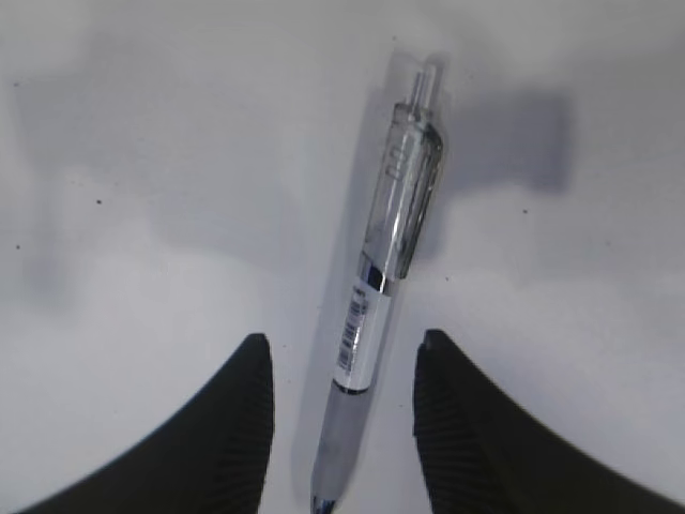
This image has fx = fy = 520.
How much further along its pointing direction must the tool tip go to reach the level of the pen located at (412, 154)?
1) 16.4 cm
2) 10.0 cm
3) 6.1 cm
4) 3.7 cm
4
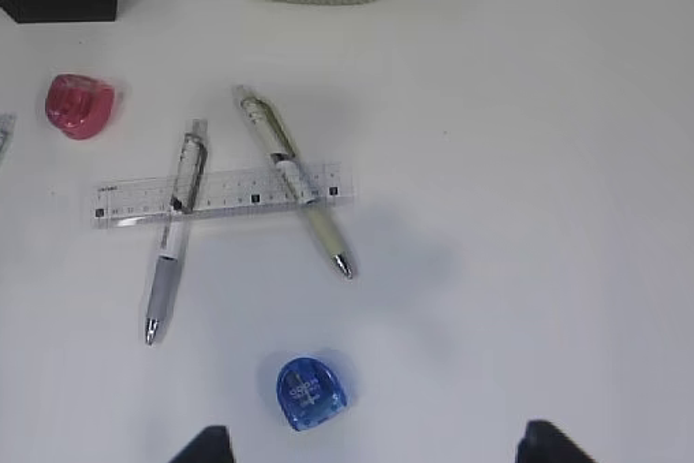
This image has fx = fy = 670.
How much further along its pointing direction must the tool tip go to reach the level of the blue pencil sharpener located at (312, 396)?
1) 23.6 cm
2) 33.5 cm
1
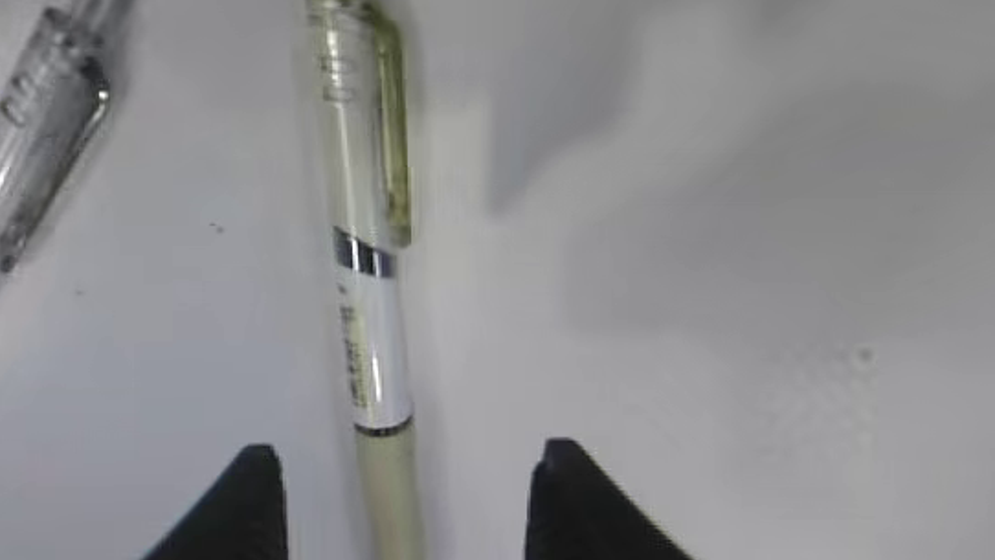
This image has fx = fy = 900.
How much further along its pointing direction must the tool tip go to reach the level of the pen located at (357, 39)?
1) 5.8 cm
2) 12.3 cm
1
